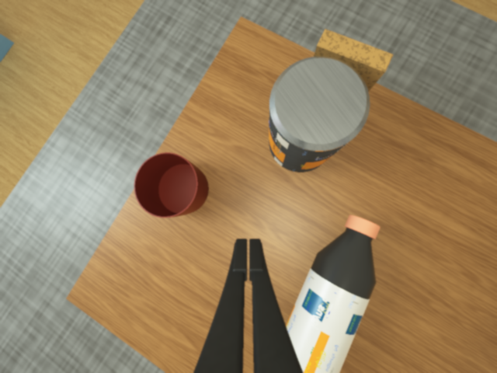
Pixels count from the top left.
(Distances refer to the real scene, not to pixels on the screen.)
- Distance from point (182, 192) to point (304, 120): 172 mm
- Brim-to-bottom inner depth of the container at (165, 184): 48 mm
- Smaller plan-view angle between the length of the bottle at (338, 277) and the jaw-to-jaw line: 66°
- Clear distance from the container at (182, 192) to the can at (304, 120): 81 mm
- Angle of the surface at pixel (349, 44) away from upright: 90°
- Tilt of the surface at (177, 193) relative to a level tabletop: 0°
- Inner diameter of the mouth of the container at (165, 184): 64 mm
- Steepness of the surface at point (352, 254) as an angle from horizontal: 30°
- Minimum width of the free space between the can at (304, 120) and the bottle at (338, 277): 60 mm
